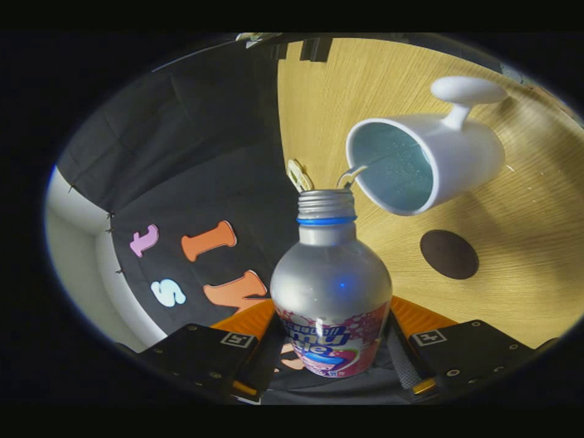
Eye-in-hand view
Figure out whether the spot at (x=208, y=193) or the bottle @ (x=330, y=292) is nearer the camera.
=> the bottle @ (x=330, y=292)
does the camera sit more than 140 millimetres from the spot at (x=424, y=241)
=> yes
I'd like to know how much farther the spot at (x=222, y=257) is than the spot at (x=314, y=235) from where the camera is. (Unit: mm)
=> about 583 millimetres
